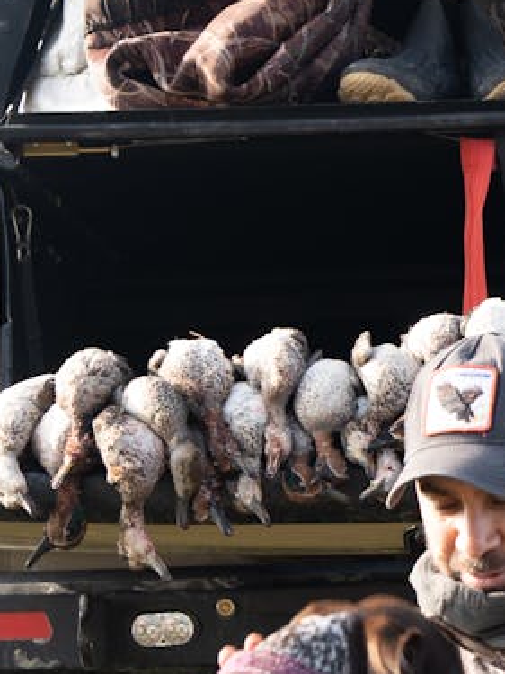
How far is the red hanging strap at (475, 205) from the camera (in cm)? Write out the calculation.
Edges: (478, 139), (478, 305)
Physical size ≈ 32.2 cm
Apparent size = 305 − 139 = 166 px
Focal length ≈ 2340 px
Depth = focal length × physical size / apparent size = 2340 × 32.2 / 166 = 453.9 cm
